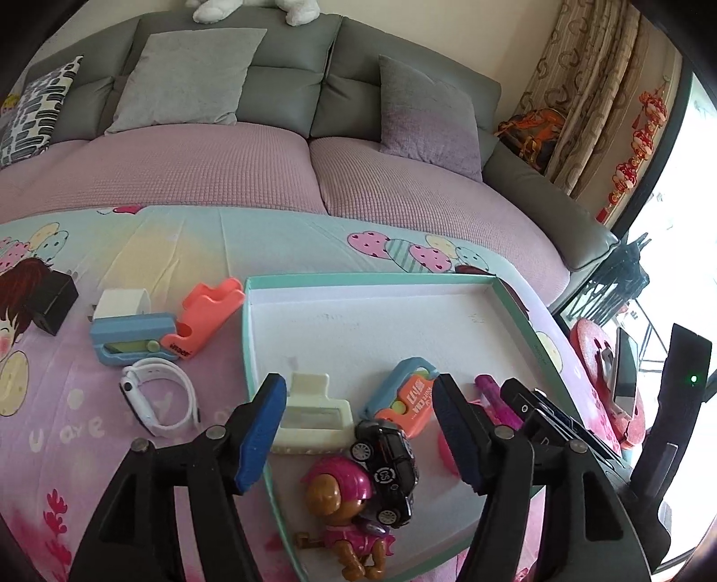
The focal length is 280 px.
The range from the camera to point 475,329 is 281 mm.
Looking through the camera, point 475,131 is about 772 mm away.
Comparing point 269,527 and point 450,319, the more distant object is point 450,319.
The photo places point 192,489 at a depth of 49 mm.
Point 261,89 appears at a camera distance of 594 mm.
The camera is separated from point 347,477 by 121 mm.
